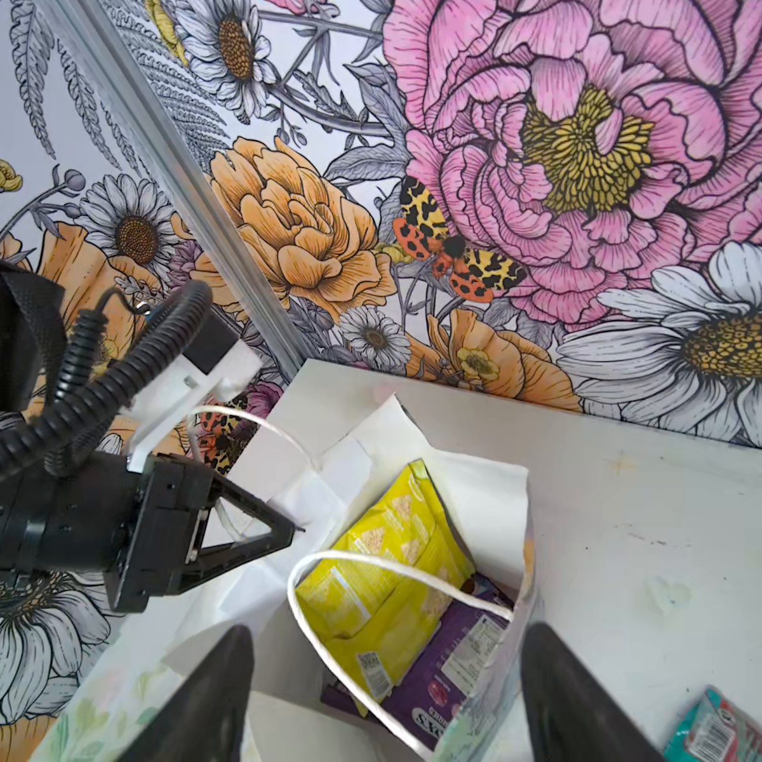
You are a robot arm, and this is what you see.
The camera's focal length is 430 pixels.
Can you tell me the distance from the gripper's fingers to the yellow snack packet at pixel x=404, y=526 (inches)? 9.3
